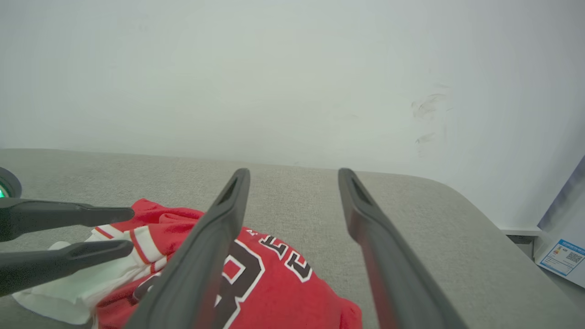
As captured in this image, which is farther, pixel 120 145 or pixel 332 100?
pixel 120 145

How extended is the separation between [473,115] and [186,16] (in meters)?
0.783

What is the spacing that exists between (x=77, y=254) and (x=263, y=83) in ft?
1.726

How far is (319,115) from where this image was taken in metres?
0.606

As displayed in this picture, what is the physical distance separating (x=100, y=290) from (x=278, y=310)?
129 mm

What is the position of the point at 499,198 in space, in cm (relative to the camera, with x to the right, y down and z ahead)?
(67.6, 11.7, 69.6)

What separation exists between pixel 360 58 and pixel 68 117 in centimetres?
85.5

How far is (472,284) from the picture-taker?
0.235 metres

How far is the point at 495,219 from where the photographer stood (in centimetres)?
73.0

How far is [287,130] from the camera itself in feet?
2.057

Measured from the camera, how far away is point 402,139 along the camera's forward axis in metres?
0.625

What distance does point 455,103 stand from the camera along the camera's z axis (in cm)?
58.0

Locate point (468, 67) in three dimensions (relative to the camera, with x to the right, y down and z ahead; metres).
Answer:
(0.445, -0.238, 0.543)

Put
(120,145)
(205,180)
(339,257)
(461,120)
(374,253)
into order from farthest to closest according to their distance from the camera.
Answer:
(120,145) → (461,120) → (205,180) → (339,257) → (374,253)

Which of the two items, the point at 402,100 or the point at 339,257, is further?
the point at 402,100

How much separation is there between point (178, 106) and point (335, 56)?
17.26 inches

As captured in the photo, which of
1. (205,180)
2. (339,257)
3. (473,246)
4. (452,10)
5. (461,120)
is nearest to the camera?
(339,257)

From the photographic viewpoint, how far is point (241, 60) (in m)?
0.556

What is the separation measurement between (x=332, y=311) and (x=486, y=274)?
218mm

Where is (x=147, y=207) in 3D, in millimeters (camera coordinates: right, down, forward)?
(-176, 56, 269)

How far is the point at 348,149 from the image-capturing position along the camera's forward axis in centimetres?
64.4

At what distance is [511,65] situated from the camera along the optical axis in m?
0.534

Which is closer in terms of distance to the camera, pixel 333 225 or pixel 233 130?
pixel 333 225
